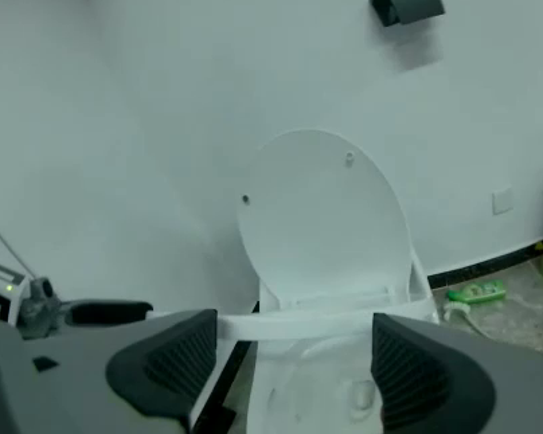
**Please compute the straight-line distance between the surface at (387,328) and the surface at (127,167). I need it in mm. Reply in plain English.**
Estimated: 980 millimeters.

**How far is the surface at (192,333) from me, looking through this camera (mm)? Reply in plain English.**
Somewhere near 73 millimeters.

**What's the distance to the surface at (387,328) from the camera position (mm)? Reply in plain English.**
I'd estimate 67 millimeters.

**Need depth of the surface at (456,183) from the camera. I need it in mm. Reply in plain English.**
It's 499 millimeters away.

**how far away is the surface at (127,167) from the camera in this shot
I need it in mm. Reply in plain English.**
It's roughly 756 millimeters from the lens.

